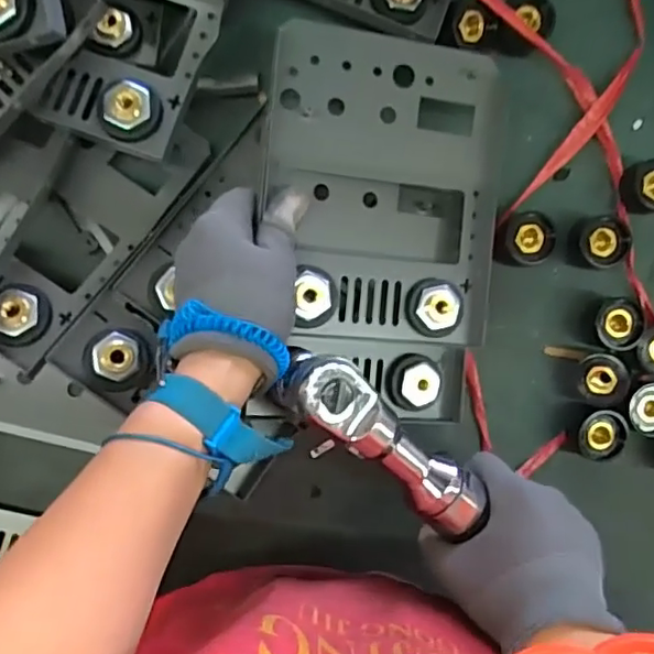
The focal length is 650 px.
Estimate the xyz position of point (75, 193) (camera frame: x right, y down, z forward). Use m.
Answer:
(-0.169, -0.090, 0.439)

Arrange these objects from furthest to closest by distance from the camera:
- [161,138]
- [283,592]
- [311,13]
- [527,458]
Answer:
[527,458] > [311,13] > [161,138] > [283,592]

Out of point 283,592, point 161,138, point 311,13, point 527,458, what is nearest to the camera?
point 283,592

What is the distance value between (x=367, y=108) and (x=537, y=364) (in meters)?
0.23

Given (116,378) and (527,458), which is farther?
(527,458)

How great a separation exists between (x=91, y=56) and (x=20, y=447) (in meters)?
0.27

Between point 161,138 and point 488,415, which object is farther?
point 488,415

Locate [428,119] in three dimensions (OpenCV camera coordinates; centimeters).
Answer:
(6.5, -13.3, 41.8)

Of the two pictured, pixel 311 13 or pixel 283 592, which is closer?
pixel 283 592

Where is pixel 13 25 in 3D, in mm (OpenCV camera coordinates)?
(-164, -158, 343)

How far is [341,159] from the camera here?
410mm

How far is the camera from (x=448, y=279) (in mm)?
430

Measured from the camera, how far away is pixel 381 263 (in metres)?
0.42

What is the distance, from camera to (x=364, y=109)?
1.333ft

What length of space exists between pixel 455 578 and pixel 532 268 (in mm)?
231

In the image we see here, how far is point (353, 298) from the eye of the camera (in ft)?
1.36

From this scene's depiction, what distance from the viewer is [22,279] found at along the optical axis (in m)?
0.40

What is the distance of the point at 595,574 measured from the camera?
36.8 cm

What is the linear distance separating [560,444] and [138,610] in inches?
12.68

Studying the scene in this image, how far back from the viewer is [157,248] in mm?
414

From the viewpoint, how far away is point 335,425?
1.112ft

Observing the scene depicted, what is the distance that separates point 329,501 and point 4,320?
248 mm

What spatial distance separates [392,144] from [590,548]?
0.886 ft
